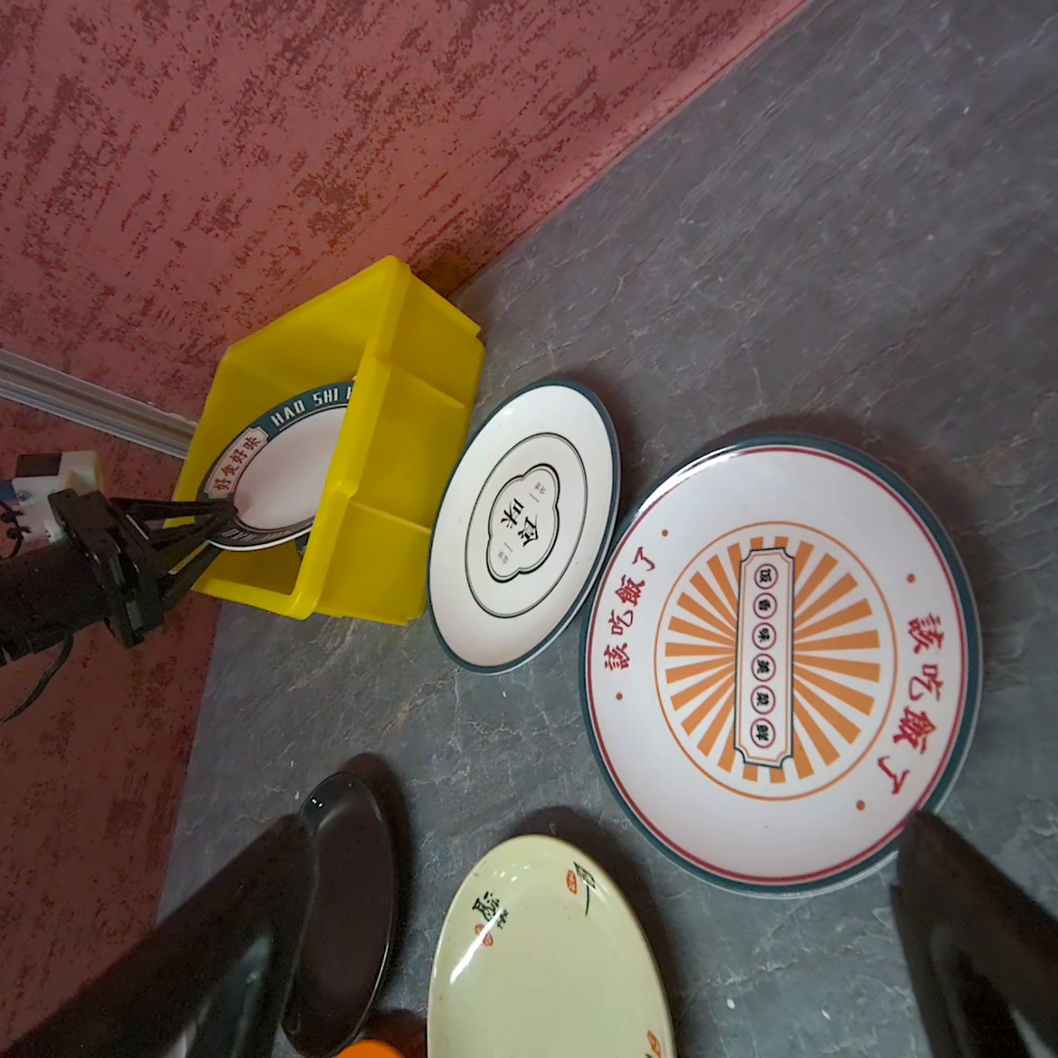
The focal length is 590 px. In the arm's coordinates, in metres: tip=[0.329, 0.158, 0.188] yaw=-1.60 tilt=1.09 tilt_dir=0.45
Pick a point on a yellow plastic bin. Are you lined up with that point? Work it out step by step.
Yellow plastic bin: at (385, 332)
Where the gripper would land if it went straight down: (908, 828)
Error right in the image: about -0.248 m
Error up in the image: about 0.288 m
Image right, in the arm's axes = (cos(yaw), sin(yaw)) = (cos(-1.60), sin(-1.60)) = (-0.029, -1.000)
Image up, in the arm's axes = (-sin(yaw), cos(yaw)) = (1.000, -0.029)
Move = error right * image right + error up * image up = -0.248 * (-0.029, -1.000) + 0.288 * (1.000, -0.029) = (0.295, 0.240) m
Goal = tip + move = (0.329, 0.158) + (0.295, 0.240) = (0.624, 0.398) m
Distance to move = sqrt(0.295^2 + 0.240^2) = 0.380 m
Lined up (within 0.02 m)? 0.380 >= 0.02, so no
